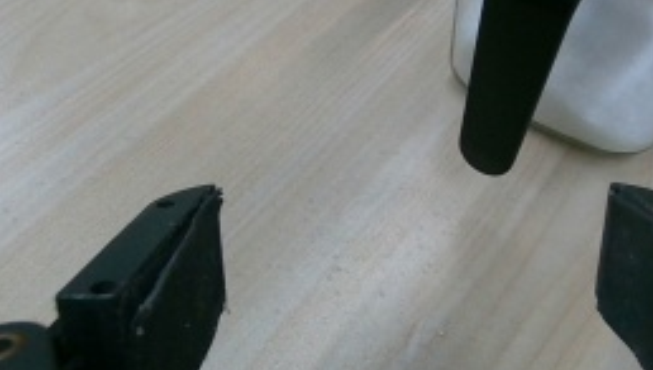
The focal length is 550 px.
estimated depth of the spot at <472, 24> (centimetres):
16.1
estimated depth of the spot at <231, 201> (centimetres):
17.1
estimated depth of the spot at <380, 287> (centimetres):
15.1
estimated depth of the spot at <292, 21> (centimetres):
21.5
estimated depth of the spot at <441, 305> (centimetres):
14.6
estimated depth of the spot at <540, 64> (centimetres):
11.5
